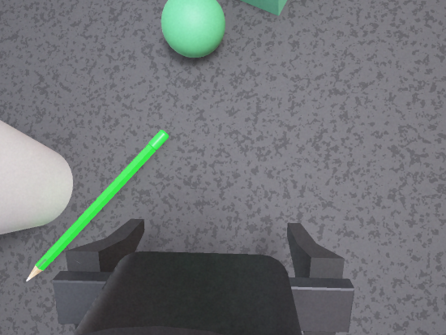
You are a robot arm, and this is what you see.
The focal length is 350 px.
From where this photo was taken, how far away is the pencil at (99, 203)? Approximately 0.240m
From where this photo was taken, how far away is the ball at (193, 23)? Approximately 0.214m
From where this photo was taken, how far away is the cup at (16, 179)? Approximately 0.187m
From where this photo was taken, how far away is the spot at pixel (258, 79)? Approximately 0.243m
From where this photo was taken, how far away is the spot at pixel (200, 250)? Approximately 0.231m
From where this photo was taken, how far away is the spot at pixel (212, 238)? Approximately 0.231m
